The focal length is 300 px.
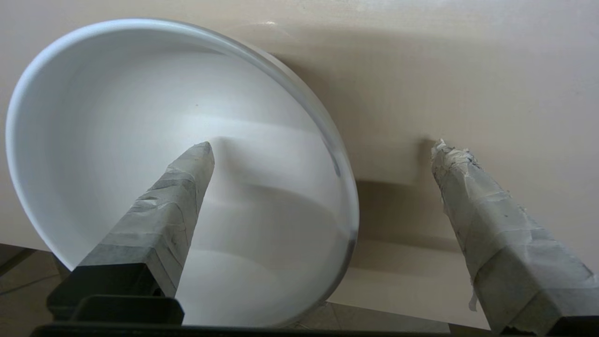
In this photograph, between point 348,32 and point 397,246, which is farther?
point 397,246

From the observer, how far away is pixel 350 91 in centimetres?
17.1

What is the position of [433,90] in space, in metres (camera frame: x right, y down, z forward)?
(0.072, -0.044, 0.164)

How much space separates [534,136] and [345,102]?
0.353 ft

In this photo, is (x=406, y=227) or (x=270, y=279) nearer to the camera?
(x=270, y=279)

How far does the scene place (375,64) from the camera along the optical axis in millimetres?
164

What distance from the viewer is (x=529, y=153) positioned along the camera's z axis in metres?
0.170

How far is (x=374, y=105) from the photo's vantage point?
0.172 meters

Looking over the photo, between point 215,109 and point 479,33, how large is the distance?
5.51 inches

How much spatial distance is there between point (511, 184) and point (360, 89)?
105mm

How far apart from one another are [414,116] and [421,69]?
0.084ft

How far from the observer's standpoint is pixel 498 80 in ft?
0.520

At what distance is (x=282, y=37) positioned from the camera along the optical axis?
164 mm

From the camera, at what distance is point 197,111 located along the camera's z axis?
0.503 feet

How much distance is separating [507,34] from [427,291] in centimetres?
16.3

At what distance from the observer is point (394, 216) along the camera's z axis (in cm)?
19.5

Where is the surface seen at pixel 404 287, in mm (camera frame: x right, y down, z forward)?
(72, 83, 211)

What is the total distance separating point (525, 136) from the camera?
16.7 cm

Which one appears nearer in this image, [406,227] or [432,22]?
[432,22]

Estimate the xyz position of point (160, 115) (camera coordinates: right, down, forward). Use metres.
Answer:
(-0.071, -0.027, 0.148)

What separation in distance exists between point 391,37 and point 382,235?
0.123 m
